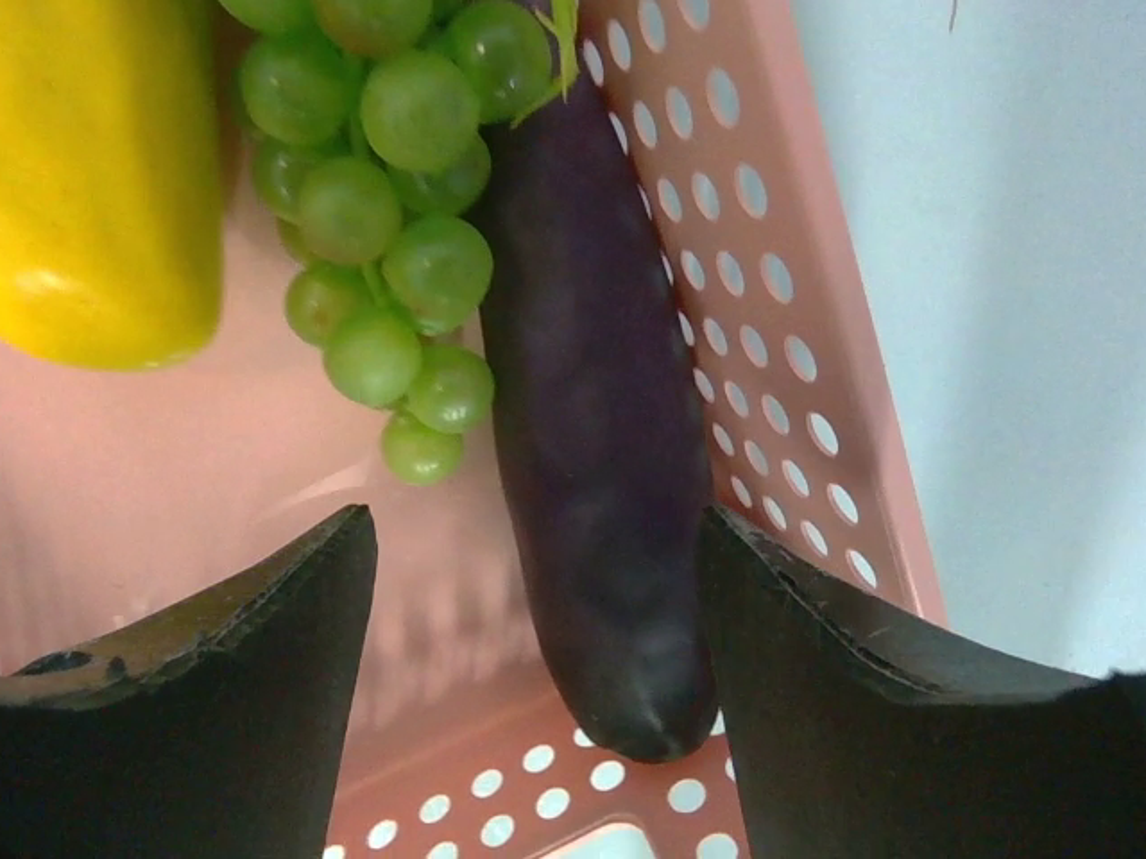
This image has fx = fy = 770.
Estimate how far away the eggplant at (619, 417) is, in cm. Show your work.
Real size ≈ 4.4 cm
Endpoints: (494, 434), (700, 407)
Size in the image = √((700 − 494)² + (434 − 407)²) = 208 px
Depth = focal length × real size / size in the image = 770 × 4.4 / 208 = 16.3 cm
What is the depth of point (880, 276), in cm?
20.8
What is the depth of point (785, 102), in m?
0.105
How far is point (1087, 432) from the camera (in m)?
0.238
